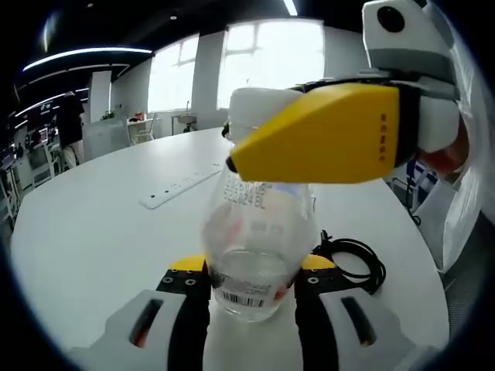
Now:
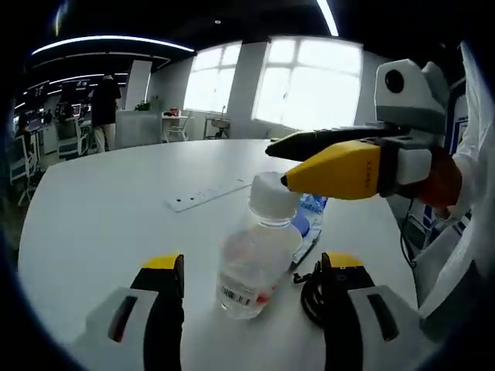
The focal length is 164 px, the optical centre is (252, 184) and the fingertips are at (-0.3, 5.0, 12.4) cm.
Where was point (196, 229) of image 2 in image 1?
[176, 223]
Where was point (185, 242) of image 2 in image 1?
[166, 239]
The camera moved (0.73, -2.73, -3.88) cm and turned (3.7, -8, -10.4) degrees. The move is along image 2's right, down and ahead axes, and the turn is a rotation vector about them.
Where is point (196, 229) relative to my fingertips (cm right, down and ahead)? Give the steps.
In image 1: (176, 223)
Lens distortion: small
Without the rotation = (176, 223) rotated by (-3.7, 8, 10.4) degrees = (195, 220)
Disparity in y = 220 − 229 = -9 px, too small to triangulate
Depth ≈ 28.5 cm
Right of the camera ≈ -10.6 cm
Down from the camera ≈ 8.6 cm
Offset = (right, down, depth) − fingertips = (-10.6, 8.6, 28.5) − (-0.3, 5.0, 12.4) = (-10.3, 3.6, 16.1) cm
Between the fingers? no
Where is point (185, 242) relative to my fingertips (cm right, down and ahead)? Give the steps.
In image 1: (166, 239)
Lens distortion: too large to triangulate
Depth ≈ 24.9 cm
Right of the camera ≈ -11.5 cm
Down from the camera ≈ 9.9 cm
Offset = (right, down, depth) − fingertips = (-11.5, 9.9, 24.9) − (-0.3, 5.0, 12.4) = (-11.2, 4.9, 12.5) cm
Between the fingers? no
